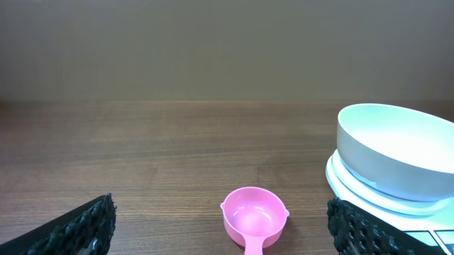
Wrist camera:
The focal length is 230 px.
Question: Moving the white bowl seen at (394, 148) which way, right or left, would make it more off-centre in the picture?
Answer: Right

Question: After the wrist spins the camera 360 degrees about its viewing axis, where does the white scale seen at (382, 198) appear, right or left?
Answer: Right

